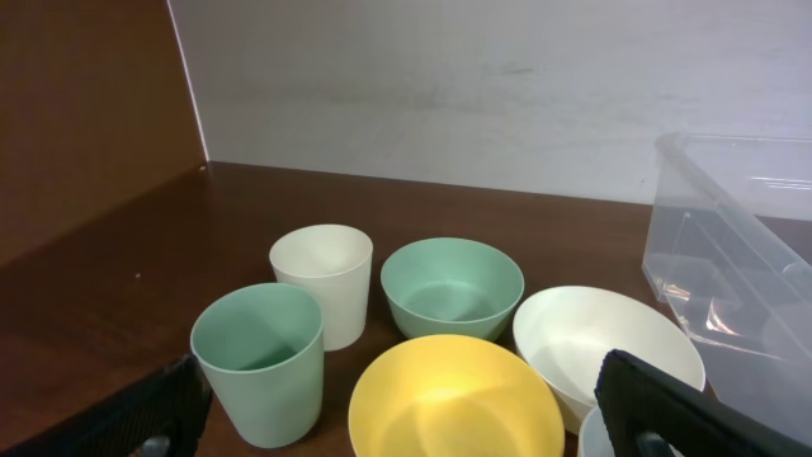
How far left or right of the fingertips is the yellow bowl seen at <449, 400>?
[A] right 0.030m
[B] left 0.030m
A
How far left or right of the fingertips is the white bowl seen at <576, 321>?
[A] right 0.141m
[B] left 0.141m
A
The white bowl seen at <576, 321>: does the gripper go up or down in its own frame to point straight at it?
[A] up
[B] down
B
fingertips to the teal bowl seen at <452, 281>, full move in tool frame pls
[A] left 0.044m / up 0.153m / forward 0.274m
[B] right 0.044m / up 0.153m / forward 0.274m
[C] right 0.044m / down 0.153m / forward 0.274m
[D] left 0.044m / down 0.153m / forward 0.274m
C
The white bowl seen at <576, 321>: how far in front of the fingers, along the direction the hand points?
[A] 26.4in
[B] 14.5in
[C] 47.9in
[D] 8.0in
D
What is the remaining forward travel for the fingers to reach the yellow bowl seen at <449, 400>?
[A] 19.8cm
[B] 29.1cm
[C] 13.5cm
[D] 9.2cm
C
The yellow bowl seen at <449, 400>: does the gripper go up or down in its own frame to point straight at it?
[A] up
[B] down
B
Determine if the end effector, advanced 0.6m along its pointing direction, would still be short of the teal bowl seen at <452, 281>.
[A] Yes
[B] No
B
